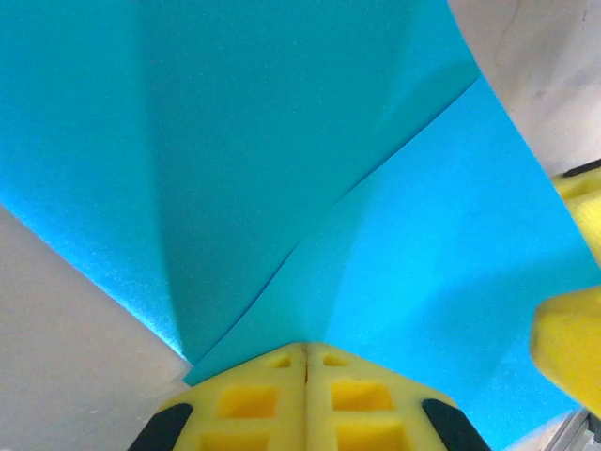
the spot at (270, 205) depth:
77 mm
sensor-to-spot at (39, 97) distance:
51 mm
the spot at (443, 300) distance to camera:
114 mm
